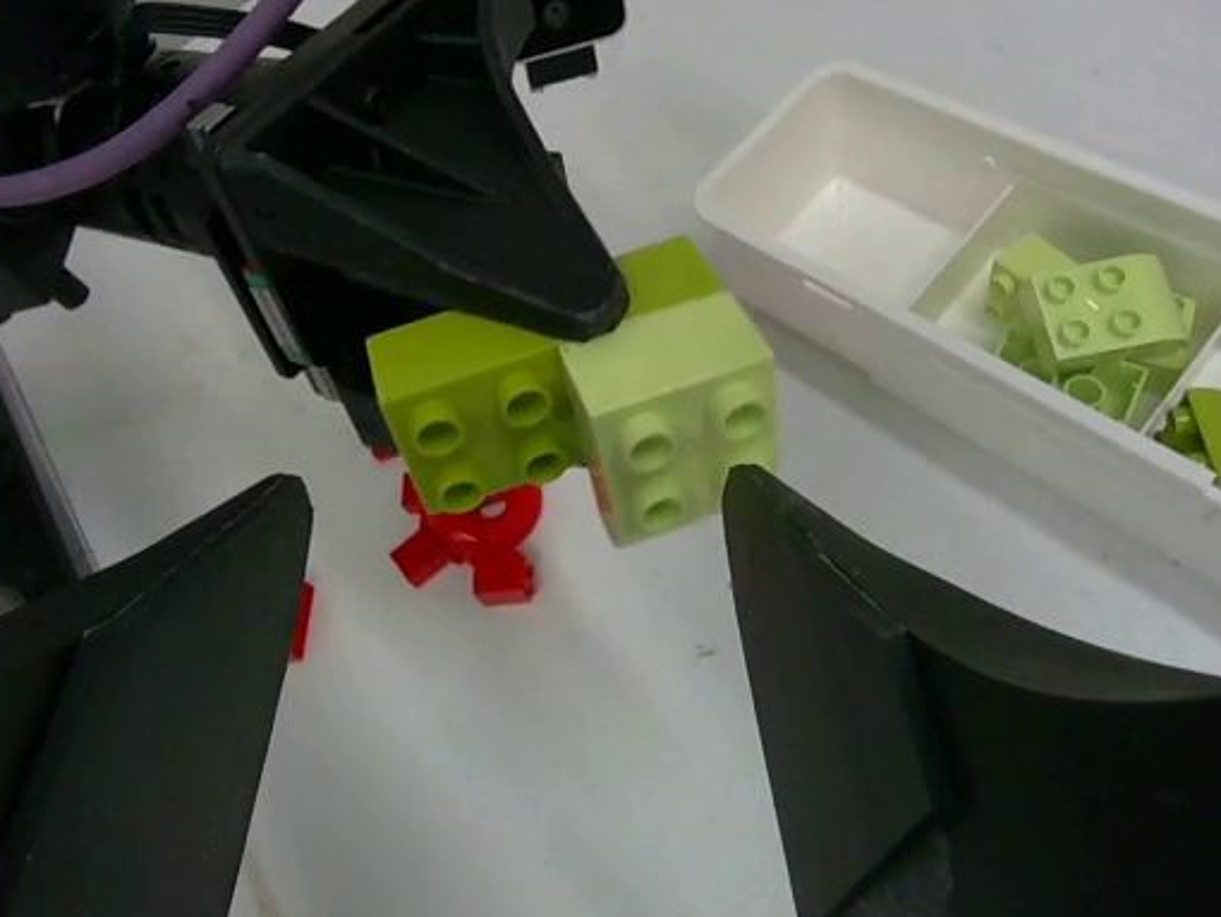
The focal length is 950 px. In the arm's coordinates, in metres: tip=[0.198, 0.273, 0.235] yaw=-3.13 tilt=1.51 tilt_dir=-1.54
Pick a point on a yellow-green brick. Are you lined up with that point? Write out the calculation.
Yellow-green brick: at (673, 396)
Going straight down, the gripper lands at: (695, 788)
Error right in the picture ≈ 0.026 m (as if seen from straight overhead; perspective puts the point's pixel left of the landing spot)
Error up in the picture ≈ 0.014 m
Picture right, in the arm's axes = (cos(yaw), sin(yaw)) = (cos(-3.13), sin(-3.13)) = (-1.000, -0.012)
Picture up, in the arm's axes = (-sin(yaw), cos(yaw)) = (0.012, -1.000)
Move = error right * picture right + error up * picture up = 0.026 * (-1.000, -0.012) + 0.014 * (0.012, -1.000) = (-0.026, -0.014) m
Goal = tip + move = (0.198, 0.273) + (-0.026, -0.014) = (0.172, 0.259) m
Distance to move = sqrt((-0.026)^2 + (-0.014)^2) = 0.030 m
Lined up (within 0.02 m)? 0.030 >= 0.02, so no
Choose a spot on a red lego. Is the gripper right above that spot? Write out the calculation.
Red lego: at (482, 539)
Going straight down, the gripper lands at: (695, 788)
Error right in the picture ≈ -0.075 m
Error up in the picture ≈ 0.096 m
Picture right, in the arm's axes = (cos(yaw), sin(yaw)) = (cos(-3.13), sin(-3.13)) = (-1.000, -0.012)
Picture up, in the arm's axes = (-sin(yaw), cos(yaw)) = (0.012, -1.000)
Move = error right * picture right + error up * picture up = -0.075 * (-1.000, -0.012) + 0.096 * (0.012, -1.000) = (0.076, -0.095) m
Goal = tip + move = (0.198, 0.273) + (0.076, -0.095) = (0.274, 0.178) m
Distance to move = sqrt(0.076^2 + (-0.095)^2) = 0.122 m
Lined up (within 0.02 m)? 0.122 >= 0.02, so no
